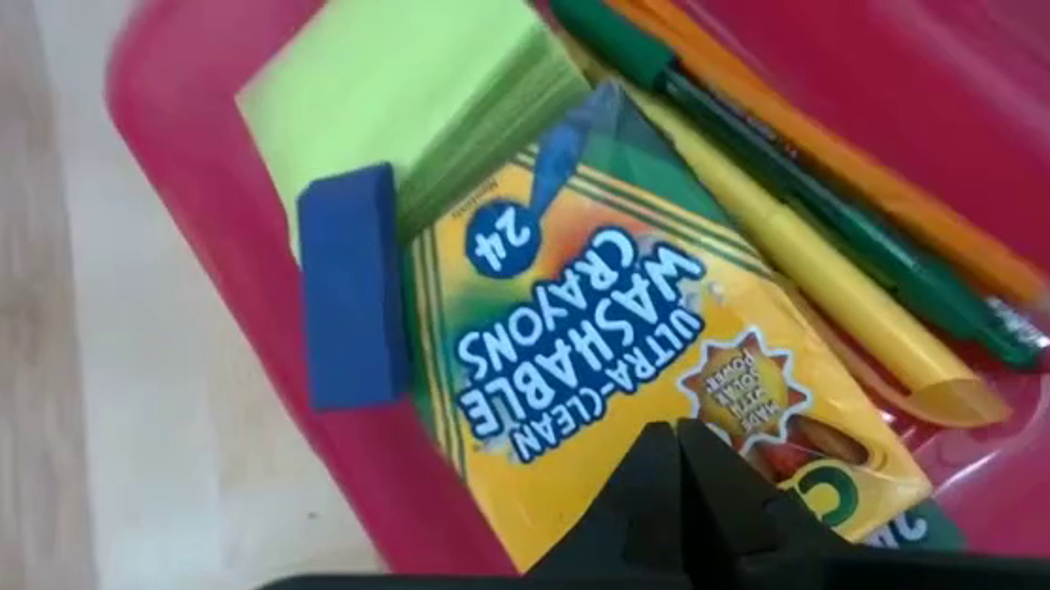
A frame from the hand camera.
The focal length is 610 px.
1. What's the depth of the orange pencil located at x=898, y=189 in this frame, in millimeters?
The camera is 135 mm from the orange pencil located at x=898, y=189.
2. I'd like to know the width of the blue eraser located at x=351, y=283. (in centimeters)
Something like 2.1 cm.
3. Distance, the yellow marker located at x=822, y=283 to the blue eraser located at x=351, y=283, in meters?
Roughly 0.100 m.
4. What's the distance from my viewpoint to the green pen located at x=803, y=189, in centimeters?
It's about 13.6 cm away.
